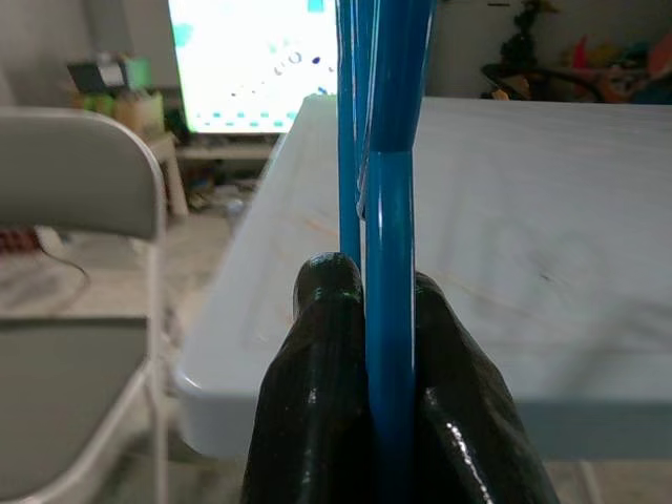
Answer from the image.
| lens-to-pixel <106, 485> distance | 0.877m |
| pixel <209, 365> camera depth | 0.170m |
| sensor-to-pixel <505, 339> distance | 0.187m |
